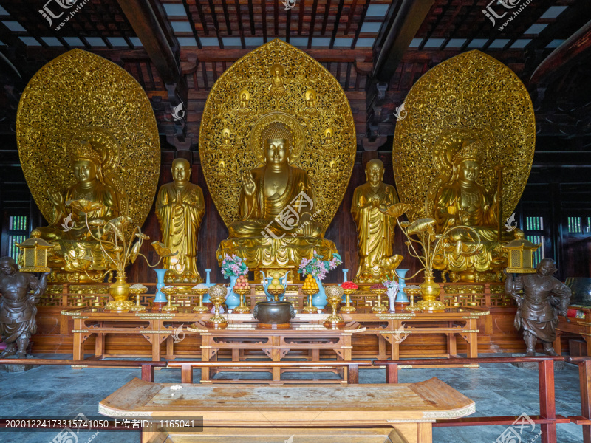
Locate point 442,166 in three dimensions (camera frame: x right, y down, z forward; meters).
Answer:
(2.09, -0.78, 6.60)

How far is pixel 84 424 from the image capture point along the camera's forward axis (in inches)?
68.4

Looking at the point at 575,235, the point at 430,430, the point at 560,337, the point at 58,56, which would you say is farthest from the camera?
the point at 575,235

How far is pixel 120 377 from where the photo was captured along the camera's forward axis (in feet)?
12.4

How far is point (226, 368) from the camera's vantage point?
417 centimetres

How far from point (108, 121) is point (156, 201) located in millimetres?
1288

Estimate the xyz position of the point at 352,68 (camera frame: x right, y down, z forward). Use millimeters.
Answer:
(854, -2289, 6940)

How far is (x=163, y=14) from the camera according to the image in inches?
219

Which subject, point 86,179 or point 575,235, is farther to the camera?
point 575,235

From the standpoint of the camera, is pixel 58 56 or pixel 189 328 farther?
pixel 58 56

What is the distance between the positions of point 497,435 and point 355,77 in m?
5.63

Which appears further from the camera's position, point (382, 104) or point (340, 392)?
point (382, 104)

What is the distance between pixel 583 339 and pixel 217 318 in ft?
11.7

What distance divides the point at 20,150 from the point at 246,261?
10.8 ft

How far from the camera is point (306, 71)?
260 inches

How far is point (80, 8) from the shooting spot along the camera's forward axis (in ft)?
17.6

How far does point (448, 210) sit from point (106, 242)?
443cm

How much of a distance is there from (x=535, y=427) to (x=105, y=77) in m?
6.29

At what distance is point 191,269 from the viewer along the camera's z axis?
21.3ft

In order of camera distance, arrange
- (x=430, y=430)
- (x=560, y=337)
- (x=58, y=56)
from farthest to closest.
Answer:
(x=58, y=56)
(x=560, y=337)
(x=430, y=430)

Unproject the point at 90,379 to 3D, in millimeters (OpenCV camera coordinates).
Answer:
(-1638, 1266, 3689)

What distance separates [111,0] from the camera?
17.1 ft

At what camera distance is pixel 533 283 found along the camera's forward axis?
428cm
